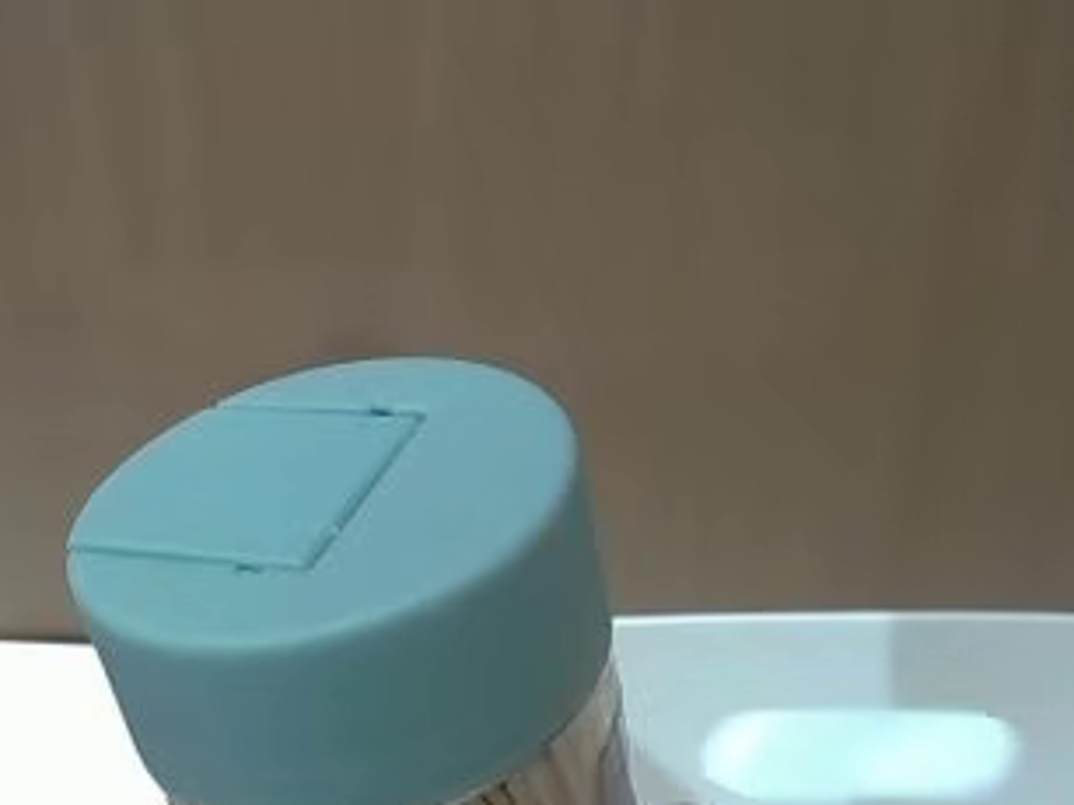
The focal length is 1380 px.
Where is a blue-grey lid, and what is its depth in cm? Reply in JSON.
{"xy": [337, 586], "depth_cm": 10.8}
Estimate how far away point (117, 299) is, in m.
0.448
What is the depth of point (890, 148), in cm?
39.8
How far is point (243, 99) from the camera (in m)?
0.409
